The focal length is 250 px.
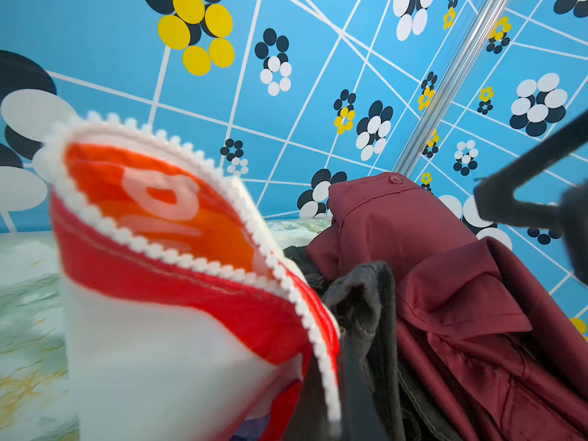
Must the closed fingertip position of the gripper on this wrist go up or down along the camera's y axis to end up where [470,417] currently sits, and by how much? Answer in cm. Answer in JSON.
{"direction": "down", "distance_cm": 5.4}

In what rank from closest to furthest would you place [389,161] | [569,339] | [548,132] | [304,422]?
[304,422] → [569,339] → [548,132] → [389,161]

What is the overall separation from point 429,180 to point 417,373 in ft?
2.031

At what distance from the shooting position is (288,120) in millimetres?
444

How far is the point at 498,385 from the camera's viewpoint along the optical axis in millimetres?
120

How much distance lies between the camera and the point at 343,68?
42.7cm

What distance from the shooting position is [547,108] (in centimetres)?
40.8

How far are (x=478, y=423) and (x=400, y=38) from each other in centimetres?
54.5

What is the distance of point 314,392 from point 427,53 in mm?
634

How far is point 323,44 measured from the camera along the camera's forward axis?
0.387m

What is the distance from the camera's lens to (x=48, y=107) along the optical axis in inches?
12.11

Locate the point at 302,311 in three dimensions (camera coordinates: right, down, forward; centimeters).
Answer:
(0.4, 2.8, 8.5)

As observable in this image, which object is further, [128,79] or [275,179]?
[275,179]

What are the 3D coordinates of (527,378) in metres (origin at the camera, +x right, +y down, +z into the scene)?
(0.123, 0.078, 0.117)

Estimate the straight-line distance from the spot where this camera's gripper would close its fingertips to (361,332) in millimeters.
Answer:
27

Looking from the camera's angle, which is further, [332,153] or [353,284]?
[332,153]

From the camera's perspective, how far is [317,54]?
39.3 centimetres

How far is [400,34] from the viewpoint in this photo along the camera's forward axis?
43.0cm

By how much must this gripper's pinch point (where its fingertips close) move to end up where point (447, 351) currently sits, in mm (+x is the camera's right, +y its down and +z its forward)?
(70, 22, 31)

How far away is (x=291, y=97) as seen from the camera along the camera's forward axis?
421mm

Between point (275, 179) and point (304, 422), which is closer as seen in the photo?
point (304, 422)

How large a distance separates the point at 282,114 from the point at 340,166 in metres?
0.202

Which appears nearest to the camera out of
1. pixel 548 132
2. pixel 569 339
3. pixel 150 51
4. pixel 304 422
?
pixel 304 422

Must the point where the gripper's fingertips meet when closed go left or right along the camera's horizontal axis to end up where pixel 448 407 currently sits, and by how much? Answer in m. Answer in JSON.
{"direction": "right", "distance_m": 0.068}

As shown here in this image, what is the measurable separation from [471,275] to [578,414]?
0.244 feet

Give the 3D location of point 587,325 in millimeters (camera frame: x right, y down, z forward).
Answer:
(553, 189, 394)

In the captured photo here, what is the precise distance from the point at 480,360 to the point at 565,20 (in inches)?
25.64
